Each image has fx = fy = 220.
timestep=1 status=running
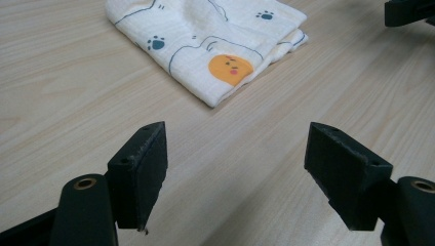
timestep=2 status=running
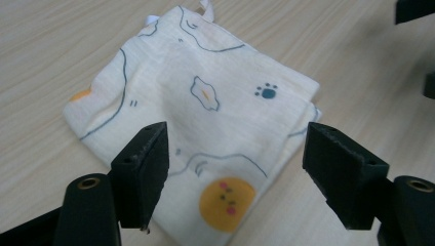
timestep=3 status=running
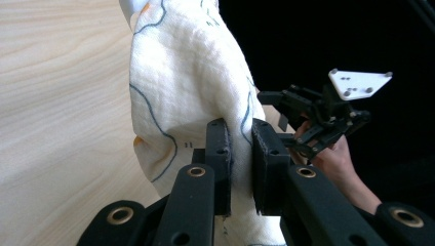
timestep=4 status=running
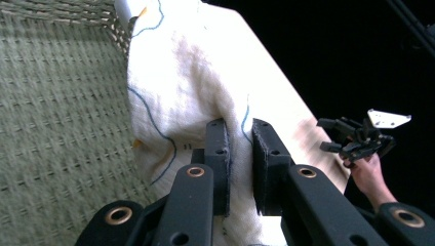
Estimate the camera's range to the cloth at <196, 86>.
9.3 cm
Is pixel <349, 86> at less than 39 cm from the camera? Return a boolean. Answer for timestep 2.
true
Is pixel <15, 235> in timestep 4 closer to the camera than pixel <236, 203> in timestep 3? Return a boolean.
false
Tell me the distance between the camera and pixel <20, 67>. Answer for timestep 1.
16.0 cm
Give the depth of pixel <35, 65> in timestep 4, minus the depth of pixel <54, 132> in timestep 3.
4.5 cm
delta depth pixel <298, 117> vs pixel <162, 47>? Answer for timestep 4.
50.2 cm
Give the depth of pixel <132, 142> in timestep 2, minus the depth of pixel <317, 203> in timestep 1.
-4.8 cm
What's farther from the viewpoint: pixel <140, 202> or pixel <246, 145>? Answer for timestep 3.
pixel <140, 202>
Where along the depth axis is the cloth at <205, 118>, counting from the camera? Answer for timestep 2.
16.0 cm
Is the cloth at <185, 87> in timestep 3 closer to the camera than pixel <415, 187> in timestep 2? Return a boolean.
false
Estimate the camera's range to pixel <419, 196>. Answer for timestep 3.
126.3 cm
